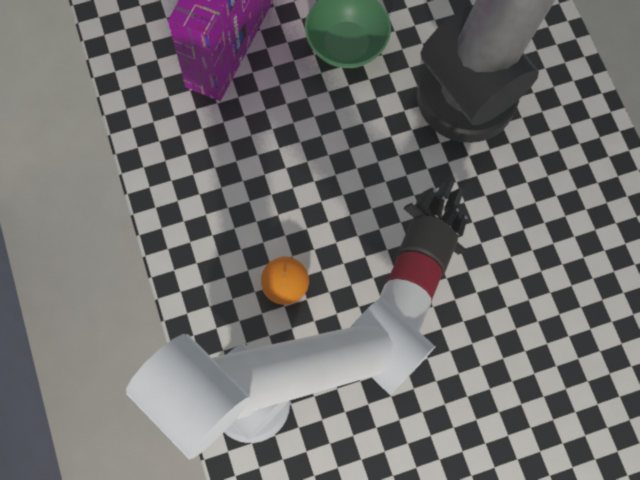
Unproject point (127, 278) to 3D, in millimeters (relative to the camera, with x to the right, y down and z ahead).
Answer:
(-422, 84, 1952)

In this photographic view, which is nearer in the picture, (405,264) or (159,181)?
(405,264)

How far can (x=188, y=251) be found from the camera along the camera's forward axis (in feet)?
3.777

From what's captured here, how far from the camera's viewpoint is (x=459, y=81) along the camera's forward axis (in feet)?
3.612

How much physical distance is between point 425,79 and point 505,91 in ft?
0.444

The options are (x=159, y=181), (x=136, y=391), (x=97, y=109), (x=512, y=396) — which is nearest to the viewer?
(x=136, y=391)

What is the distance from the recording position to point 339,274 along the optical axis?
3.758ft

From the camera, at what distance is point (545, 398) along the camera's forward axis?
110.2 cm

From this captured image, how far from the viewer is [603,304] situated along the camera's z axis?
3.740ft

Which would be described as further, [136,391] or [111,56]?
[111,56]

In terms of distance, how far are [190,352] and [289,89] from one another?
22.29 inches

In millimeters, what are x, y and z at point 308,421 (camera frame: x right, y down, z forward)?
(-14, 222, 1088)

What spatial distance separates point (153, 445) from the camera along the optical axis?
72.62 inches

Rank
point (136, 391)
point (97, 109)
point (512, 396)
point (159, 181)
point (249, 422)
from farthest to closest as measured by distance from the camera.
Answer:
point (97, 109) → point (159, 181) → point (512, 396) → point (249, 422) → point (136, 391)

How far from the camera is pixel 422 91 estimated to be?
118.9 cm

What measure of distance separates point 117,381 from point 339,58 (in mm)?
965

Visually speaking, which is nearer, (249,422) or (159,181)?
(249,422)

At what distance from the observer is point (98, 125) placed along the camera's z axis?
206.1 cm

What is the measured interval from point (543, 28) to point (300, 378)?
69.6 centimetres

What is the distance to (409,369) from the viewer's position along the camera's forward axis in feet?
3.033

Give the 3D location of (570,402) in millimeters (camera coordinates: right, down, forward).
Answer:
(310, 201, 1101)

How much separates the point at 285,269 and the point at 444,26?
14.15 inches

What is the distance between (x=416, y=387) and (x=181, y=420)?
44.4cm
